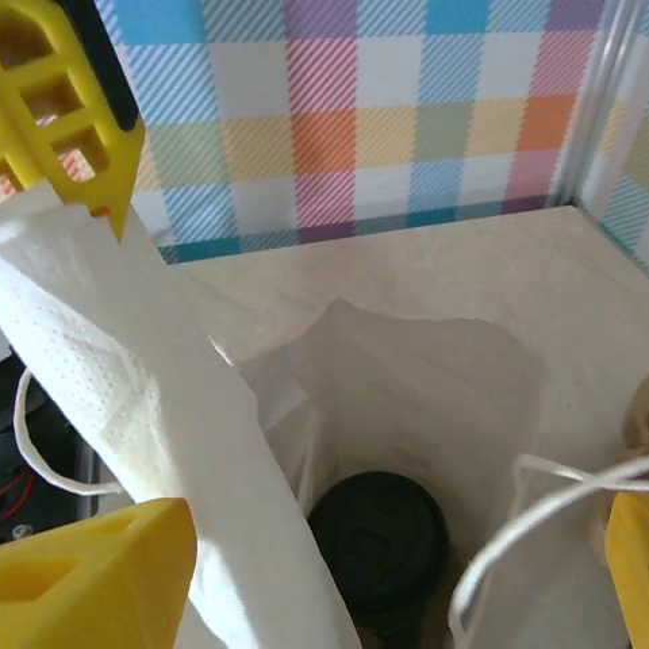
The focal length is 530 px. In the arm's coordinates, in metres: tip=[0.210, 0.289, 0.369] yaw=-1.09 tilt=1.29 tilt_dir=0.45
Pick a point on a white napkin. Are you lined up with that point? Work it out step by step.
White napkin: pixel (91, 310)
Where the gripper would land if lowered vertically: below the image
Gap right in the image ≈ -0.053 m
Gap up in the image ≈ 0.021 m
Image right, in the arm's axes = (cos(yaw), sin(yaw)) = (cos(-1.09), sin(-1.09)) = (0.462, -0.887)
Image up, in the arm's axes = (-sin(yaw), cos(yaw)) = (0.887, 0.462)
Move = gap right · image right + gap up · image up = -0.053 · (0.462, -0.887) + 0.021 · (0.887, 0.462) = (-0.006, 0.057) m
Target = tip + move = (0.210, 0.289) + (-0.006, 0.057) = (0.204, 0.346) m
Length of the move = √((-0.006)² + 0.057²) = 0.057 m
Lined up (within 0.02 m)? 0.057 ≥ 0.02, so no
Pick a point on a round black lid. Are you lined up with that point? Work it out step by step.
Round black lid: pixel (379, 527)
Where the gripper would land if lowered vertically: below the image
Gap right in the image ≈ 0.010 m
Gap up in the image ≈ 0.106 m
Image right, in the arm's axes = (cos(yaw), sin(yaw)) = (cos(-1.09), sin(-1.09)) = (0.462, -0.887)
Image up, in the arm's axes = (-sin(yaw), cos(yaw)) = (0.887, 0.462)
Move = gap right · image right + gap up · image up = 0.010 · (0.462, -0.887) + 0.106 · (0.887, 0.462) = (0.099, 0.040) m
Target = tip + move = (0.210, 0.289) + (0.099, 0.040) = (0.309, 0.329) m
Length of the move = √(0.099² + 0.040²) = 0.107 m
Lined up (within 0.02 m)? 0.107 ≥ 0.02, so no
